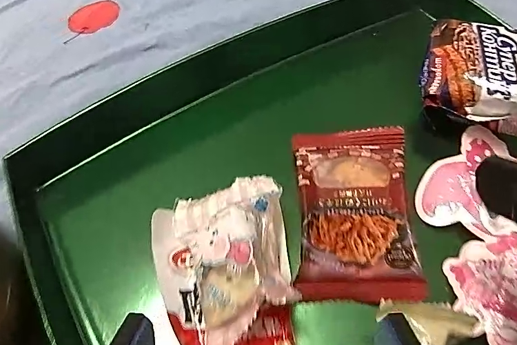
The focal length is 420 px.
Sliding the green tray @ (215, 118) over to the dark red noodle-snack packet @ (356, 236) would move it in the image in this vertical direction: down.
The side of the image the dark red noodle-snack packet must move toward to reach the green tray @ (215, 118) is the left.
